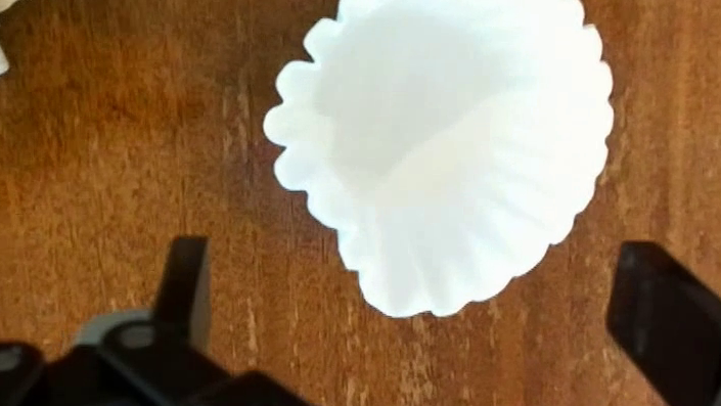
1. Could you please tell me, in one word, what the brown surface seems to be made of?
Wood
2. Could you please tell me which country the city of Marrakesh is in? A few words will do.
It is in Morocco.
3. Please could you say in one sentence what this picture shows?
The picture shows a white, scalloped item that looks like a coffee filter lying on a wooden surface, with dark gripper parts near the edges.
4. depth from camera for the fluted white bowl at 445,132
13.4 inches, roughly.
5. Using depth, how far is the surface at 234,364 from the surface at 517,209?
It comes to 5.6 inches.
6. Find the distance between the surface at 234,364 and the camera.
Maybe 13.2 inches.
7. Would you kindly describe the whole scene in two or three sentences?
A white, fluted item with a scalloped edge, resembling a coffee filter, rests on a brown wooden surface. Dark, blurry parts of a gripper appear at the lower left and on the right. A small bit of something white is also just visible at the upper left edge.
